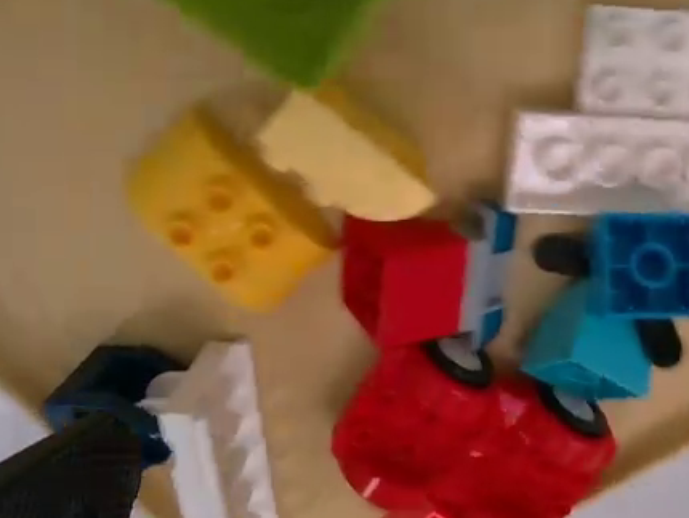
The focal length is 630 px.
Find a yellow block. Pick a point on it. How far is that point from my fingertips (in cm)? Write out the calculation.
Where the fingertips would meet: pixel (439, 440), depth ≈ 9.5 cm
Yellow block: pixel (204, 194), depth ≈ 18.8 cm
Forward = object depth - fingertip depth = 18.8 - 9.5 = 9.3 cm
Right of the fingertips ≈ -7.1 cm
Down from the fingertips ≈ -4.0 cm
Total distance = √(forward² + right² + down²) = √(9.3² + (-7.1)² + (-4.0)²) = 12.4 cm
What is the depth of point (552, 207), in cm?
20.2
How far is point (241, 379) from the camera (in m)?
0.226
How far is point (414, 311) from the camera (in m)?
0.196
